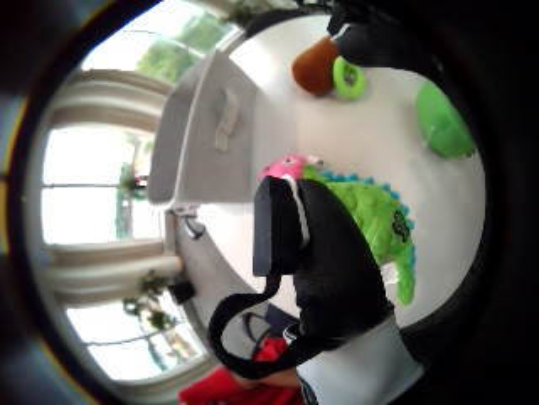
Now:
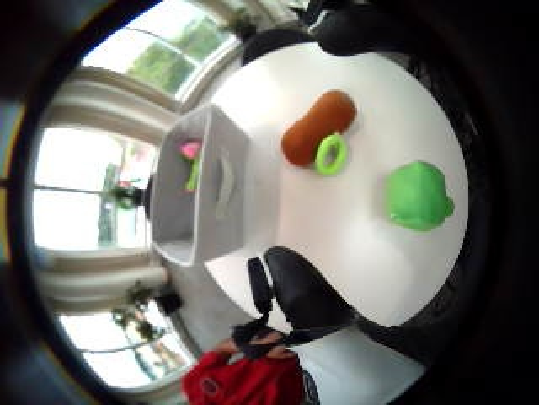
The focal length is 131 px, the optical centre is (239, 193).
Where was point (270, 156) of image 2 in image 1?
[282, 96]
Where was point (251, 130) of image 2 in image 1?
[259, 78]
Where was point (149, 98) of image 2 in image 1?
[156, 90]
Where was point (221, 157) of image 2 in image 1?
[224, 87]
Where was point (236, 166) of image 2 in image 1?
[243, 106]
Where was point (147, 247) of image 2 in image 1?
[161, 236]
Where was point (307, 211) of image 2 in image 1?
[337, 140]
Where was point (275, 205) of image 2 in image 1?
[294, 140]
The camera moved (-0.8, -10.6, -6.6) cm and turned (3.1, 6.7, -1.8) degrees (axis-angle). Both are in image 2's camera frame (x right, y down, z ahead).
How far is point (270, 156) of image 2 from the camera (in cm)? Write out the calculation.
Match in image 1: (282, 96)
Lens distortion: too large to triangulate
Depth: about 31.3 cm
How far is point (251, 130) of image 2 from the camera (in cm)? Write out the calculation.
Match in image 1: (259, 78)
Lens distortion: too large to triangulate
Depth: about 35.7 cm
